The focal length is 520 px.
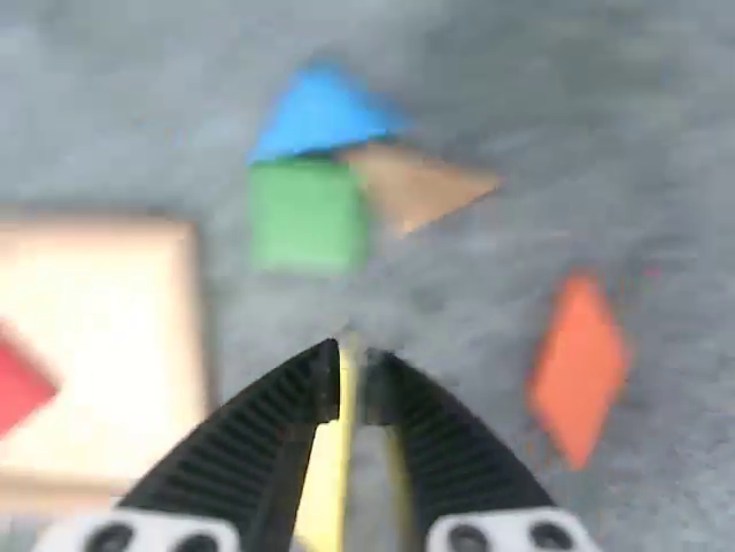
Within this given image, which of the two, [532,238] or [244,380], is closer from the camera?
[532,238]

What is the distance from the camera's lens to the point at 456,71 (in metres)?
0.166

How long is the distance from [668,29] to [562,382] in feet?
0.383

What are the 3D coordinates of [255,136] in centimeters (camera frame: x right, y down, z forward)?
(-3.5, -4.4, 17.4)

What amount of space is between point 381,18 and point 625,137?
86 mm

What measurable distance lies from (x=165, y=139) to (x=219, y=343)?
0.246 ft

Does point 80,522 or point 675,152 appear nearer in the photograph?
point 80,522

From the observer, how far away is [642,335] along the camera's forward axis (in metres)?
0.187

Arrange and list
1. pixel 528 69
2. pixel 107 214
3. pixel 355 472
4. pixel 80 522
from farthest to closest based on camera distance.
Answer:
1. pixel 355 472
2. pixel 107 214
3. pixel 528 69
4. pixel 80 522

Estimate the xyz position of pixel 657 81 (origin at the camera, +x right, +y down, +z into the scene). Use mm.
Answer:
(92, -59, 163)

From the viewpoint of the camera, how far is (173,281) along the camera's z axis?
189 mm

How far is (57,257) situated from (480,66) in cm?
16.0

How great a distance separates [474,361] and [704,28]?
12.9 cm

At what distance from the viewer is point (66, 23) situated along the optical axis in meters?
0.168

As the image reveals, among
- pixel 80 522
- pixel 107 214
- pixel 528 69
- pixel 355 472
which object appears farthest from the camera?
pixel 355 472

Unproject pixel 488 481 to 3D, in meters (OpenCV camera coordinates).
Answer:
(0.021, 0.035, 0.086)

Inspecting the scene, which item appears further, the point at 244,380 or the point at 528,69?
the point at 244,380

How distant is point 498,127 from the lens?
169 mm

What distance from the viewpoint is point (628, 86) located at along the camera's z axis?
0.164 metres

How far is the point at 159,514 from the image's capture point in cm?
7.6

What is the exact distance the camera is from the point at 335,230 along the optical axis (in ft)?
0.572

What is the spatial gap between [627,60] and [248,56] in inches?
4.67

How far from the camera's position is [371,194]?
17.4cm
